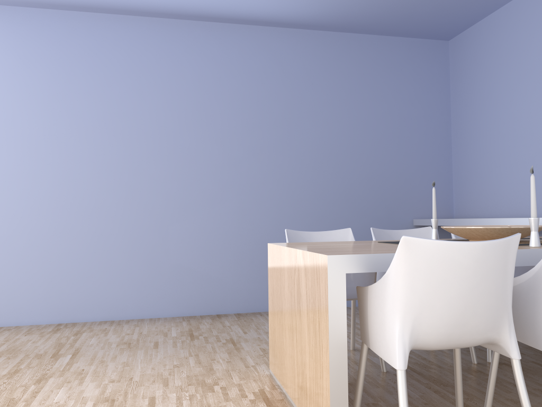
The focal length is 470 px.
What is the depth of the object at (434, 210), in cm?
275.2
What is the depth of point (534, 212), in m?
1.989
